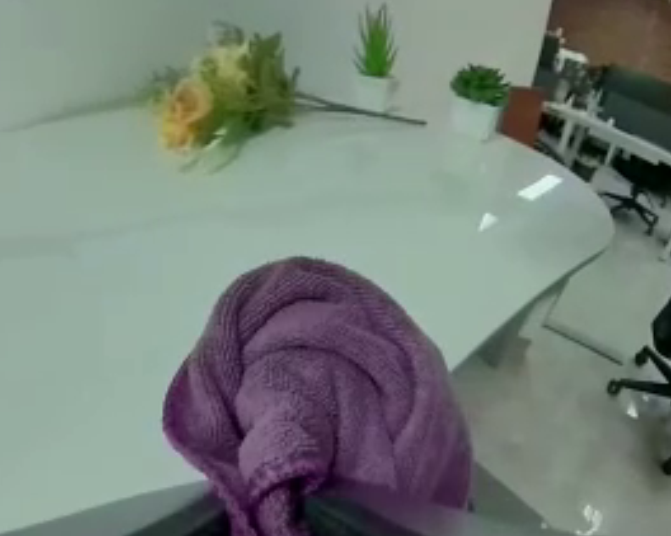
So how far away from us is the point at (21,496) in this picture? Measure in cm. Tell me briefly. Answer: 9.1 centimetres from the camera.
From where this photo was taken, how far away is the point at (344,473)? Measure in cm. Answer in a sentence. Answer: The point at (344,473) sits about 9.9 centimetres away.
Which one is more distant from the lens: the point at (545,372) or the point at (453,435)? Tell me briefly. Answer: the point at (545,372)
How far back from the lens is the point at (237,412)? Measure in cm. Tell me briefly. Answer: 10.2 centimetres, roughly.
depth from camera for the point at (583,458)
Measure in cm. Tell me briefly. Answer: Close to 125.4 centimetres.
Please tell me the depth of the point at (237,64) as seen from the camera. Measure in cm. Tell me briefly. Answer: Looks like 36.3 centimetres.
